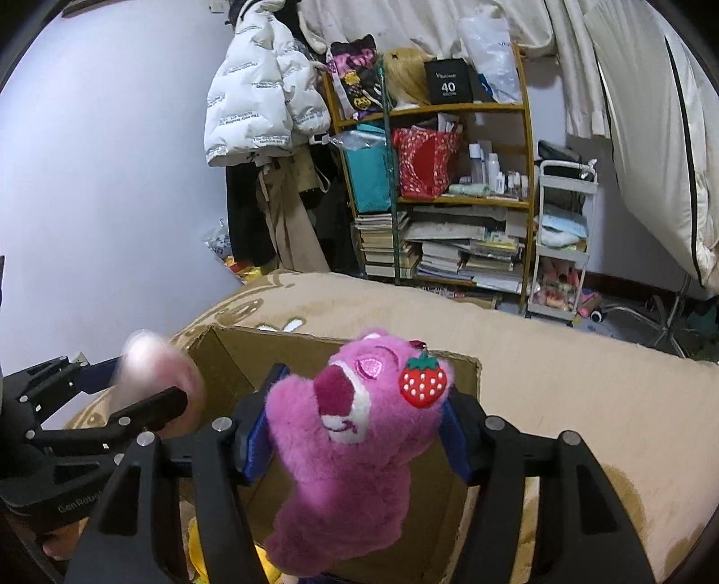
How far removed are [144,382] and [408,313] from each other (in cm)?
34.6

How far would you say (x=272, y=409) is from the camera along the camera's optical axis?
84 millimetres

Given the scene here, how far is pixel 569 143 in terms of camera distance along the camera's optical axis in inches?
27.38

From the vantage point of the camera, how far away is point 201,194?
104.9cm

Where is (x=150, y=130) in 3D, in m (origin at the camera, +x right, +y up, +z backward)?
(-0.899, 0.722, -0.774)

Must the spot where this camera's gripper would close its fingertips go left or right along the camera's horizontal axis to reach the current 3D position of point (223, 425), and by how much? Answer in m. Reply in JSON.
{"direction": "left", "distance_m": 0.043}

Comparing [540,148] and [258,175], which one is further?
[258,175]

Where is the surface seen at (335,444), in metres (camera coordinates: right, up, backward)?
(-0.008, -0.047, -0.080)

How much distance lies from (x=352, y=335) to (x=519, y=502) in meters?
0.34

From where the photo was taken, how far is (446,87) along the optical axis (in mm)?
657

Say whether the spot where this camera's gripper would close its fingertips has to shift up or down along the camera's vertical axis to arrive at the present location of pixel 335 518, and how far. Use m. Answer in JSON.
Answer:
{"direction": "down", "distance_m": 0.036}

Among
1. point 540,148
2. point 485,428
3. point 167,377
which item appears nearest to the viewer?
point 485,428

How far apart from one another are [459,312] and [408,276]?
0.70 m

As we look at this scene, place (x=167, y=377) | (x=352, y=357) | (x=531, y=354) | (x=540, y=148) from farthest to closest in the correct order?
(x=540, y=148), (x=531, y=354), (x=167, y=377), (x=352, y=357)

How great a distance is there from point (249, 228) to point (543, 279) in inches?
46.77

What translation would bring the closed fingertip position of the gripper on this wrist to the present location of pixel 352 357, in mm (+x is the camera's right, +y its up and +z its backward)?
(-3, 16, 35)

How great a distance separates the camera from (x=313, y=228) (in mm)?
1151

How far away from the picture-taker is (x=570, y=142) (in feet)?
2.27

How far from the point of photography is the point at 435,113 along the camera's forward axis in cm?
74.7

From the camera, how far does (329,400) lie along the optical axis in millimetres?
83

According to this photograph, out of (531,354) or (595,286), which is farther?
(595,286)

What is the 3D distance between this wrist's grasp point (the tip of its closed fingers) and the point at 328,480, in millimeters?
59

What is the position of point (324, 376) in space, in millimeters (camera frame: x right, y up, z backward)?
(-11, -26, -90)

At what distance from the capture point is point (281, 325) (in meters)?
0.42

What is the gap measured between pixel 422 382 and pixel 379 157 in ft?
3.01

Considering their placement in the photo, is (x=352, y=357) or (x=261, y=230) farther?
(x=261, y=230)

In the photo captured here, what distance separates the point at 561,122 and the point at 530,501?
3.795 feet
